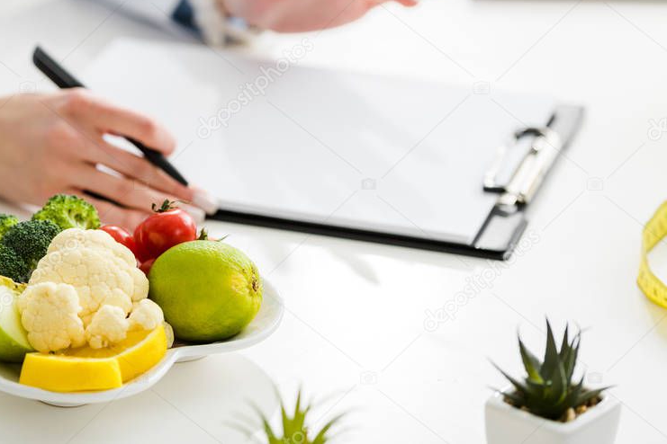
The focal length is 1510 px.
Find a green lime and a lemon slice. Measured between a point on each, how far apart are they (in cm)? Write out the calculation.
Green lime: pixel (205, 289), depth ≈ 74.6 cm
Lemon slice: pixel (94, 363), depth ≈ 71.2 cm
Gap in the image plane ≈ 6.1 cm
Depth gap = 74.6 - 71.2 = 3.4 cm
Straight-line distance = √(gap in the image plane² + depth gap²) = √(6.1² + 3.4²) = 7.0 cm
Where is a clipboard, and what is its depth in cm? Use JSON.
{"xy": [346, 145], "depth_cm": 97.6}
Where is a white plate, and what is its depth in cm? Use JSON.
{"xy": [139, 385], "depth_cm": 71.5}
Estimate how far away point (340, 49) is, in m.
1.161
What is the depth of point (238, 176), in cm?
94.4
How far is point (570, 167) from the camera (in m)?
0.953
